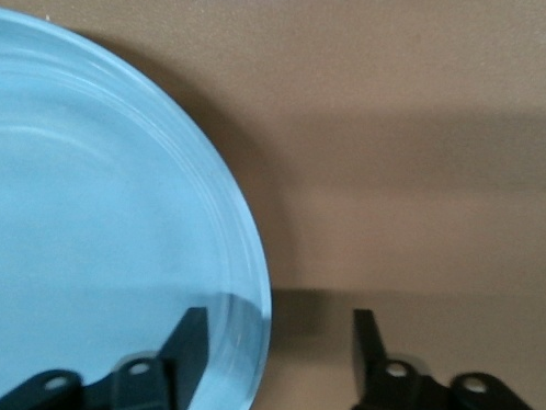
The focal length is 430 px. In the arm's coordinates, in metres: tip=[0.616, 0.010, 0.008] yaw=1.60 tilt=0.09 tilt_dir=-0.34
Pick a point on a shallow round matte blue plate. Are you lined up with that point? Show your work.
Shallow round matte blue plate: at (104, 219)
Going straight down, the gripper lands at: (285, 316)
Offset right in the image ≈ -0.068 m
Offset up in the image ≈ 0.043 m
Image right, in the arm's axes = (cos(yaw), sin(yaw)) = (cos(1.60), sin(1.60)) = (-0.029, 1.000)
Image up, in the arm's axes = (-sin(yaw), cos(yaw)) = (-1.000, -0.029)
Move = offset right × image right + offset up × image up = -0.068 × (-0.029, 1.000) + 0.043 × (-1.000, -0.029) = (-0.041, -0.069) m
Target = tip + move = (0.616, 0.010) + (-0.041, -0.069) = (0.575, -0.059) m
Distance to move = √((-0.041)² + (-0.069)²) = 0.080 m
Lined up (within 0.02 m)? 0.080 ≥ 0.02, so no
